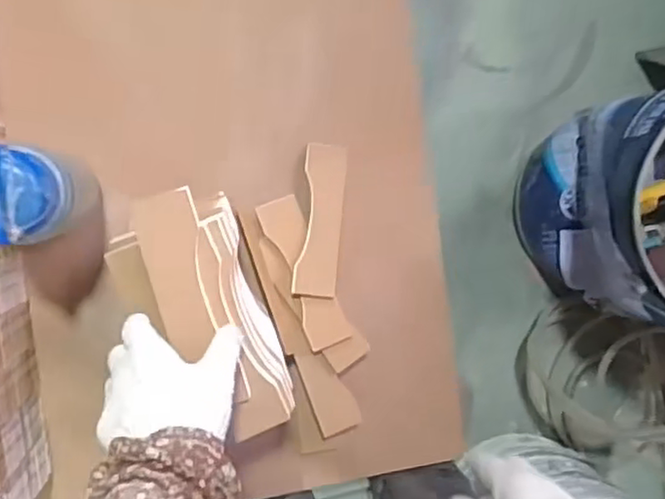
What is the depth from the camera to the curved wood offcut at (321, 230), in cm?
83.7
